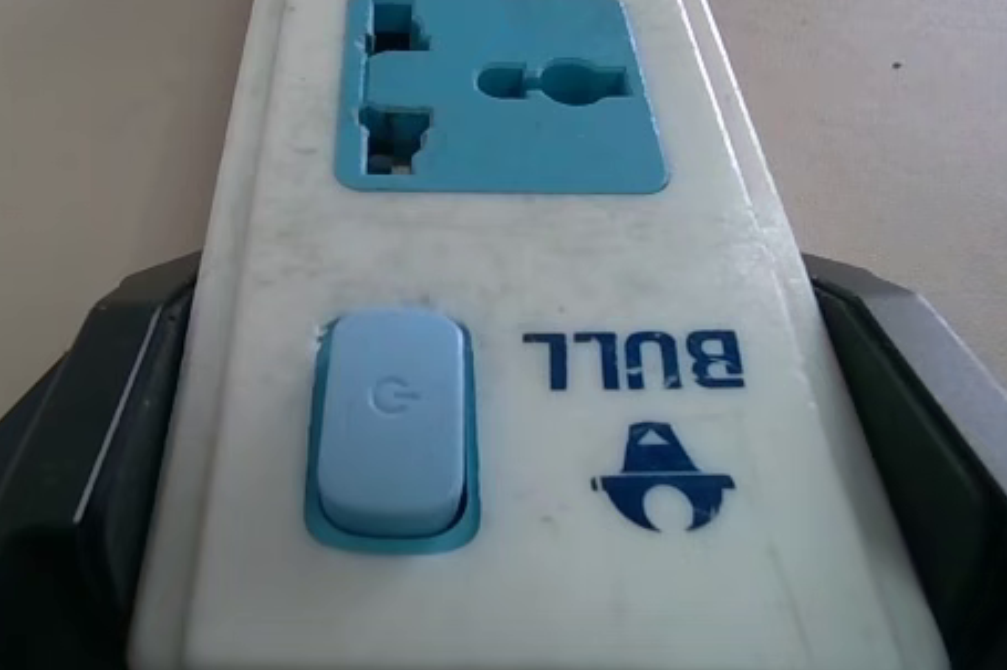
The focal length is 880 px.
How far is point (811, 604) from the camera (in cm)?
6.2
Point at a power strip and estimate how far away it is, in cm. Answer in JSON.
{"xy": [518, 458], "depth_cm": 6.9}
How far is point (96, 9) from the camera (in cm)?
15.2
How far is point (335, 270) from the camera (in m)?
0.080
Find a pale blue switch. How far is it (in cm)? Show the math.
Pixel: (390, 465)
Opposite edges: (390, 310), (390, 536)
Size in the image = 536 - 310 = 226 px
Physical size ≈ 1.8 cm
Depth = focal length × physical size / size in the image = 880 × 1.8 / 226 = 7.0 cm
